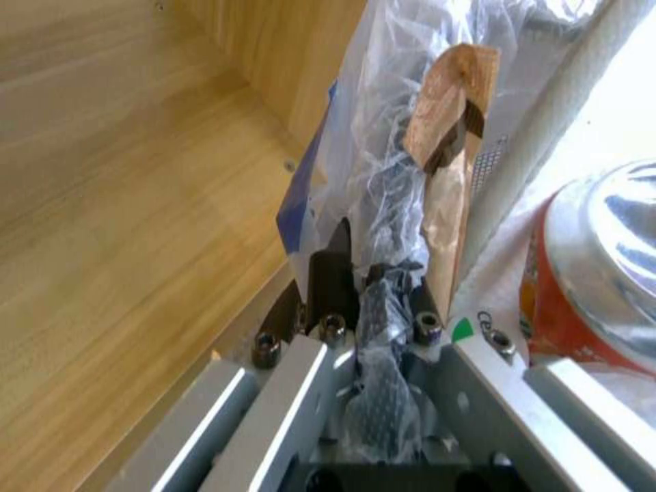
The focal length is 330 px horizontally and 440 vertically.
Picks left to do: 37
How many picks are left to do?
37 picks

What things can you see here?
I can see a metal gripper, crumpled clear plastic, a strip of brown material, a wooden surface with a raised side, and a can with a silver top.

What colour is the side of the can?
The side of the can is mostly orange-red.

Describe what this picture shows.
A metal gripper reaches down onto crumpled clear plastic beside a wooden bin or shelf, with a silver-topped can off to the right.

Let me know the depth of the spot at pixel (231, 315).
Roughly 31.0 centimetres

Is the spot at pixel (210, 331) nearer than 70 centimetres to the camera or not?
Yes

Judge whether the point at (448, 178) lies more than 30 centimetres away from the camera.
No

